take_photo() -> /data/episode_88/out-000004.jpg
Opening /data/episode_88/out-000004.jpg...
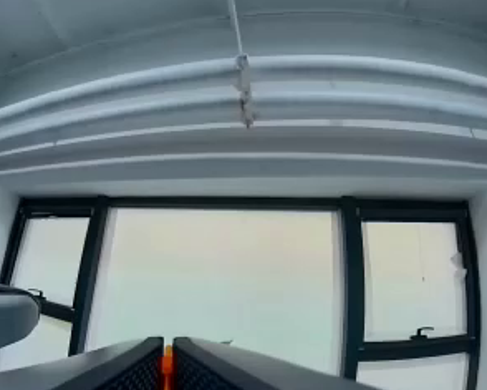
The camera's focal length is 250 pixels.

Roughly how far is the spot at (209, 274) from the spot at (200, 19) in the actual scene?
1.90 metres.
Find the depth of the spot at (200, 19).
1.77 metres.
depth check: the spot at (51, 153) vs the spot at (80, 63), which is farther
The spot at (80, 63).
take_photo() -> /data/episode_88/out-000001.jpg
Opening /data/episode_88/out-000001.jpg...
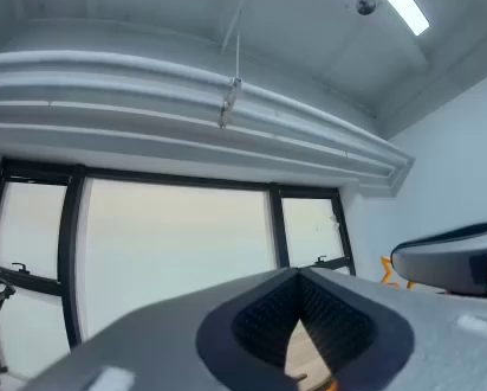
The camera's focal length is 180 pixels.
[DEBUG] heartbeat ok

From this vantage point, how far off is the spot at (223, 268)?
1.40 metres.
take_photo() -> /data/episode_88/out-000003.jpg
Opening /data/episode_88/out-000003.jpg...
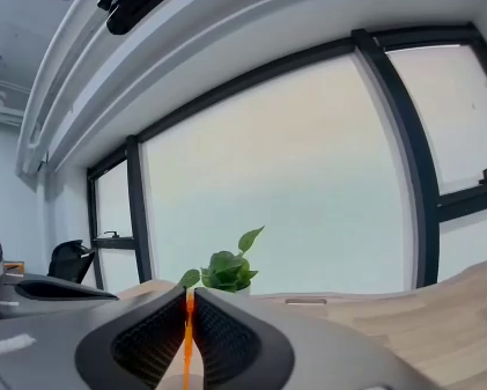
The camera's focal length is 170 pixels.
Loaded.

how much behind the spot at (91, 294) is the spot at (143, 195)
1.06 metres.
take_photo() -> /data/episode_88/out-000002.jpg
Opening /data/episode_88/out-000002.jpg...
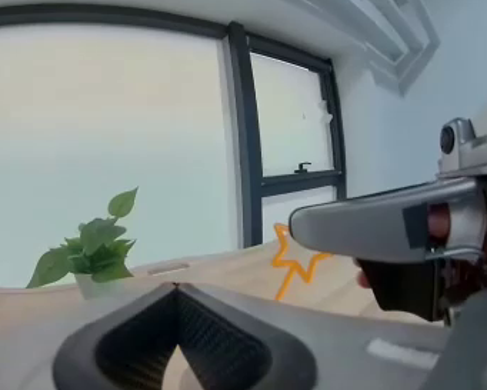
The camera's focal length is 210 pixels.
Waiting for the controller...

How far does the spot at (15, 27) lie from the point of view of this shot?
0.38 metres.
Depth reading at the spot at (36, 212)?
0.56 metres.
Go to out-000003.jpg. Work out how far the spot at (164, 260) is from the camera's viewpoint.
1.10 metres.
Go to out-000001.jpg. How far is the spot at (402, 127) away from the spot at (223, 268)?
2.88 metres.
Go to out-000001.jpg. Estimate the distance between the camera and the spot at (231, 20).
1.30 metres.
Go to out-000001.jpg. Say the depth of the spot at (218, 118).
1.11 metres.
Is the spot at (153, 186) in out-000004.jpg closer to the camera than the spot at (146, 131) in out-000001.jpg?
No.
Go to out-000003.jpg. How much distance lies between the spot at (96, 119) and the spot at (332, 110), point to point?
1.58 metres.
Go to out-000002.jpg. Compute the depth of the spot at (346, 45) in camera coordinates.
1.26 metres.
